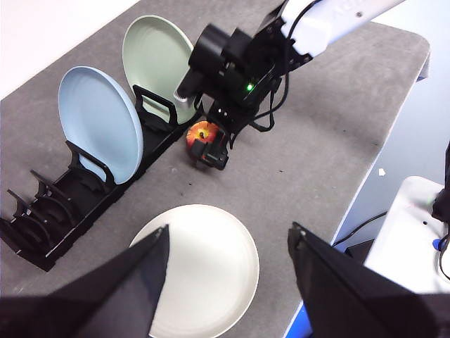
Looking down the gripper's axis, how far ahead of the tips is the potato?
no potato visible
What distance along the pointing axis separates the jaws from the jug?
not found
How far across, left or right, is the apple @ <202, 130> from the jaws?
left: 0.048 m
